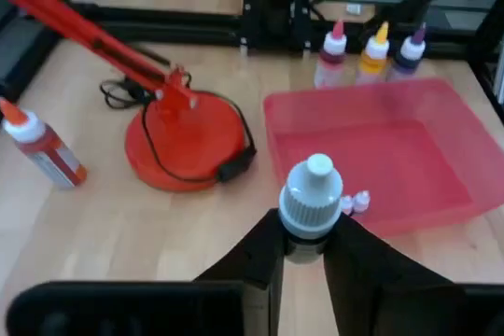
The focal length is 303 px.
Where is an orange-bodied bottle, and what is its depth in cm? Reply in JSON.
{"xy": [39, 144], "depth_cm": 29.0}
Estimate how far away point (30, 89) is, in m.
0.431
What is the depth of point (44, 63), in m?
0.465
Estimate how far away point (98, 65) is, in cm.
47.3
